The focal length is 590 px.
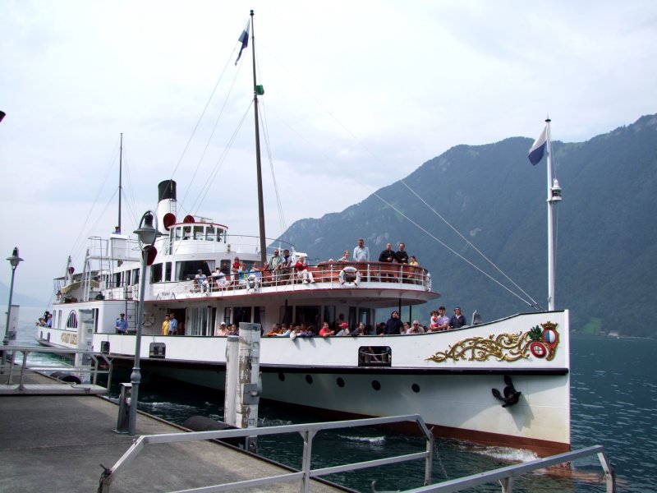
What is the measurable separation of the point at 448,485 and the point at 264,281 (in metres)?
15.3

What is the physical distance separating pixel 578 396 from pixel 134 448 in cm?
3285

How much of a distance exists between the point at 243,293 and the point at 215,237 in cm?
677

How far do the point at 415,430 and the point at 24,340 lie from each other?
6240 cm

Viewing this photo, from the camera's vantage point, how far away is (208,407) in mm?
20141

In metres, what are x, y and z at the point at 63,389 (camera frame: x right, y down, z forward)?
(-6.43, 3.46, 14.38)

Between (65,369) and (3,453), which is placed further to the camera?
(65,369)

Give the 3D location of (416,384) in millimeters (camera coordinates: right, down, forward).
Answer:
(2356, 3671, 15805)

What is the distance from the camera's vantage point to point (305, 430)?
233 inches

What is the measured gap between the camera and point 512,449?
46.0 feet

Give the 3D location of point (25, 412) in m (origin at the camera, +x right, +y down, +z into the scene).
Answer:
(-5.76, 3.16, 11.23)

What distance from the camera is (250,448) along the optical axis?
11031 millimetres

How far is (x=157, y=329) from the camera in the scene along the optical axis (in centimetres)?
2598

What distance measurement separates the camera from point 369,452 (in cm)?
1459

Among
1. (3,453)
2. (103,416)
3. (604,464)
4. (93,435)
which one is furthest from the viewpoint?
(103,416)

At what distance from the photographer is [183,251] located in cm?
2497

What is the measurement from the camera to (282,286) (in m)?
18.5

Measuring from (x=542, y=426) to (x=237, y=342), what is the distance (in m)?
7.44

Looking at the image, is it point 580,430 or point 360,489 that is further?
point 580,430

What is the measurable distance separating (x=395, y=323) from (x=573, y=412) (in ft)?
47.8

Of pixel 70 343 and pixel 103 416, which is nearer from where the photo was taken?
pixel 103 416

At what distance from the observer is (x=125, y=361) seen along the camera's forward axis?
24.6 metres

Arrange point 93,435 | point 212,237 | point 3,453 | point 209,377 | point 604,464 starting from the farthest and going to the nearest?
point 212,237, point 209,377, point 93,435, point 3,453, point 604,464
